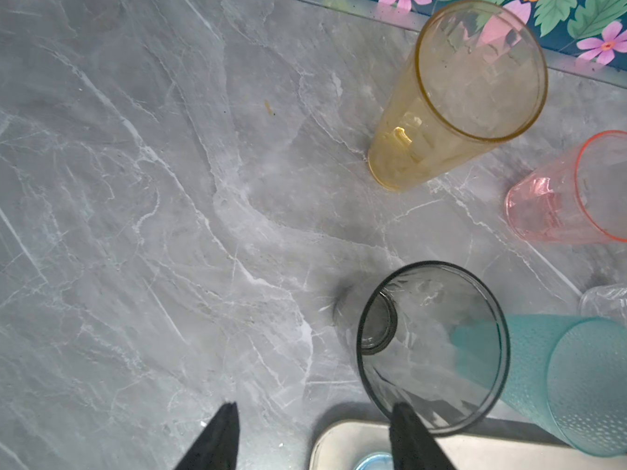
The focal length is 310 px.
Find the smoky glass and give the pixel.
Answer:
(430, 348)

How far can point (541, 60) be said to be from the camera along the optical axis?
19.1 centimetres

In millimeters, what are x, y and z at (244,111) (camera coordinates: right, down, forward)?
(-68, -113, 313)

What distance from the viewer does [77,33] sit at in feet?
1.005

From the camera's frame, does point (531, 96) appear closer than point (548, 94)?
Yes

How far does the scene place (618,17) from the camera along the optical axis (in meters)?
0.334

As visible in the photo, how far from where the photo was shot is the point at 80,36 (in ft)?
1.005

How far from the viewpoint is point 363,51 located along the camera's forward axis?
336mm

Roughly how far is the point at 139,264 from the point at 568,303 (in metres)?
0.429

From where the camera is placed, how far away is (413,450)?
0.072 meters

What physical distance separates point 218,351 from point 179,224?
4.50 inches

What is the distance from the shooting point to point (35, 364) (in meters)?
0.264

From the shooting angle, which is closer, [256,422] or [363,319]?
[363,319]

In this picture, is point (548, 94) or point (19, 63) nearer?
point (19, 63)

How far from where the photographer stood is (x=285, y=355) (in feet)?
0.936

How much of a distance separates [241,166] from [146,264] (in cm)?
12.0

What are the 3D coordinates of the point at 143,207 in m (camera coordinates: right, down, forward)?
(-0.156, -0.023, 0.291)

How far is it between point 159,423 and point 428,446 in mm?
273
